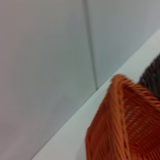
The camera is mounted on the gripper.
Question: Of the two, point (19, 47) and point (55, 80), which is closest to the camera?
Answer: point (19, 47)

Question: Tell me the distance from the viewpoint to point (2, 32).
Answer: 285mm

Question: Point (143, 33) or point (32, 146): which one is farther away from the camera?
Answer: point (143, 33)

